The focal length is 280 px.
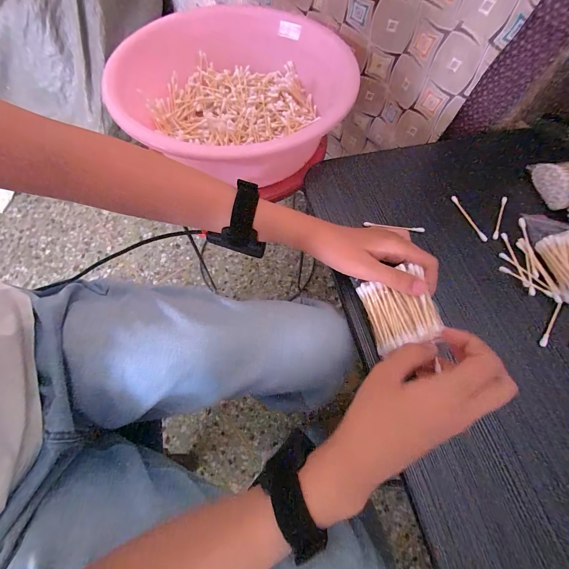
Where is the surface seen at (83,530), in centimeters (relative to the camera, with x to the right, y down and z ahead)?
(-17.7, 21.7, 24.4)

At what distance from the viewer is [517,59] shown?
1.107 ft

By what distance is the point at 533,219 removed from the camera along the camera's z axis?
314 mm

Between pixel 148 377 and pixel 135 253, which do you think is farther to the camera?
pixel 135 253

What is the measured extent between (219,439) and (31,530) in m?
0.443

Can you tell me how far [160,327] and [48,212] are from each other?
0.950m

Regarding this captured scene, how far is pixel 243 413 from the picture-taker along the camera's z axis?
2.232 ft

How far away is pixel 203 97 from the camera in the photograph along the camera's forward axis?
18.34 inches

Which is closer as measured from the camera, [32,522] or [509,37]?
[32,522]

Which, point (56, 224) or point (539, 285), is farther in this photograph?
point (56, 224)

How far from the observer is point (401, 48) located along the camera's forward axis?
408 millimetres

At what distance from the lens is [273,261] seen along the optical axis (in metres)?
0.866

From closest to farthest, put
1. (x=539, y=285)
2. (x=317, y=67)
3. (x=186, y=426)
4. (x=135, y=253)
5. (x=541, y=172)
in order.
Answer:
(x=539, y=285) < (x=541, y=172) < (x=317, y=67) < (x=186, y=426) < (x=135, y=253)

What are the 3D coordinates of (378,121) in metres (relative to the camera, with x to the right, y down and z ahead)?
(0.175, -0.304, 0.519)

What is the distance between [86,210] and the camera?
3.040 ft

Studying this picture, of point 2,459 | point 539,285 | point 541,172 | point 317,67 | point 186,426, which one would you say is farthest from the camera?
point 186,426

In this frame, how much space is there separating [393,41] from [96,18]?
74.1 centimetres

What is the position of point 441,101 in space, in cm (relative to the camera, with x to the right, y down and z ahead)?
(23.4, -27.3, 41.5)

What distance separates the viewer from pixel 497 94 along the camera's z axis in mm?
373

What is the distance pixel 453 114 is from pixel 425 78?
67mm

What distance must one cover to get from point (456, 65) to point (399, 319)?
373mm

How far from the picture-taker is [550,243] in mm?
293

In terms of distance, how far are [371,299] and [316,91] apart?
1.338 ft
